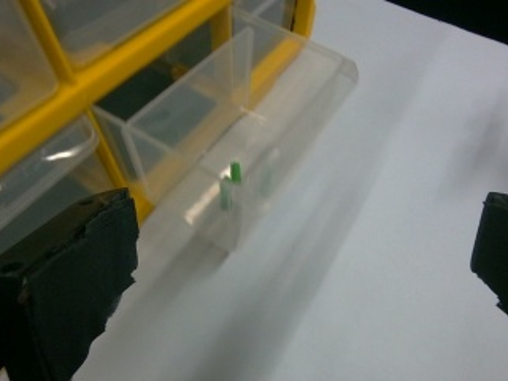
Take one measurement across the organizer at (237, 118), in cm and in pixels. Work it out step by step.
Physical size ≈ 13.6 cm
Opposite edges: (152, 200), (274, 26)
Size in pixels = √((274 - 152)² + (200 - 26)²) = 213 px
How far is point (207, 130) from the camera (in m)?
0.261
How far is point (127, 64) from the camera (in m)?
0.173
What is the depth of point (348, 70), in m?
0.203
